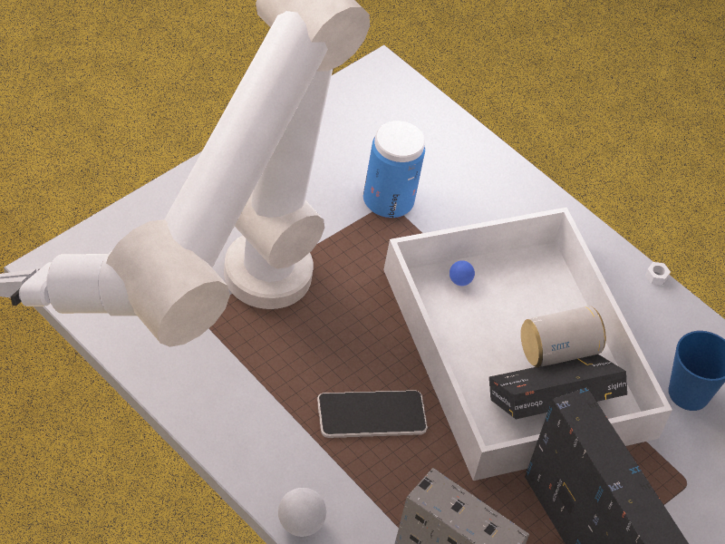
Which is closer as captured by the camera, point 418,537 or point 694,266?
point 418,537

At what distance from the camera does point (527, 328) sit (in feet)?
8.260

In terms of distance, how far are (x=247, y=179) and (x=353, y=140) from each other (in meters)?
0.777

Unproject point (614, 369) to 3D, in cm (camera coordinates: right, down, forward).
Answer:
(37.1, 14.3, 248.6)

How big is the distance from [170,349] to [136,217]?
0.264 m

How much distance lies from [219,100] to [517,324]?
5.665 ft

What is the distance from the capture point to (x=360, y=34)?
87.58 inches

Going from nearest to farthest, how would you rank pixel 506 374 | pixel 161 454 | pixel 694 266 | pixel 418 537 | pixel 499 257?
pixel 418 537, pixel 506 374, pixel 499 257, pixel 161 454, pixel 694 266

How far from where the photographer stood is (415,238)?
102.63 inches

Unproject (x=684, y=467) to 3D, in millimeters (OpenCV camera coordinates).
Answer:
(474, 288, 2488)

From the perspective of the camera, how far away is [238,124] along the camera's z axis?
2.087m

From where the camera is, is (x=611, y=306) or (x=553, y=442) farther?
(x=611, y=306)

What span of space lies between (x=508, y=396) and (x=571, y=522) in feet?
0.690

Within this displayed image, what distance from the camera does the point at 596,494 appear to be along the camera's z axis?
224.7 cm

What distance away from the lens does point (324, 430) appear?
2445mm

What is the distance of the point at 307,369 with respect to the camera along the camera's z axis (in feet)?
8.266

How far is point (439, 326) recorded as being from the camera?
2.596 meters
